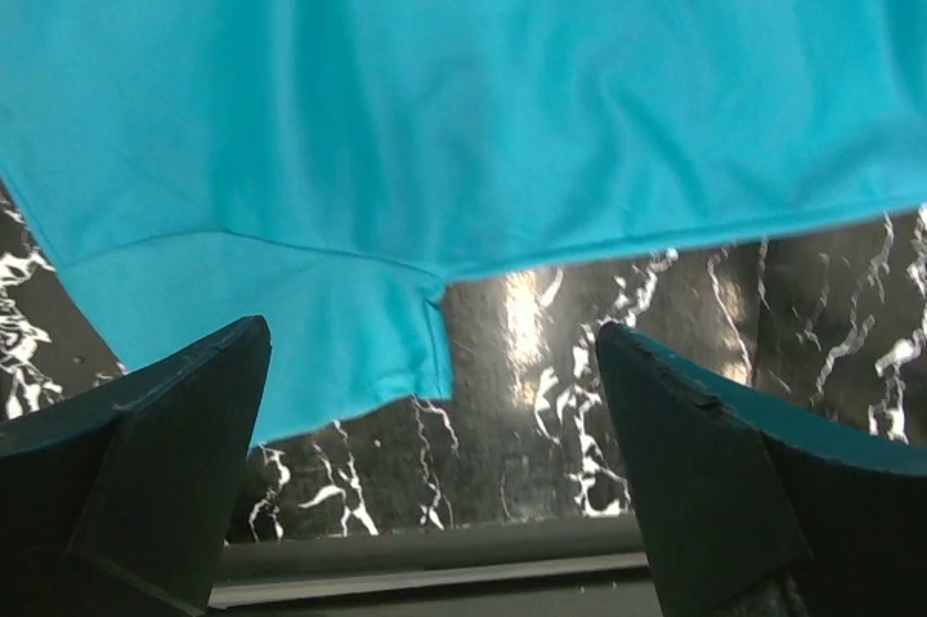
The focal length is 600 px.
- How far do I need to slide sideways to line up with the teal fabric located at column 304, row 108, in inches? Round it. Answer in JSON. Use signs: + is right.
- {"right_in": -2}
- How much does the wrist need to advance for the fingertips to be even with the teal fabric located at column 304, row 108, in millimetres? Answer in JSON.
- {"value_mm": 128}
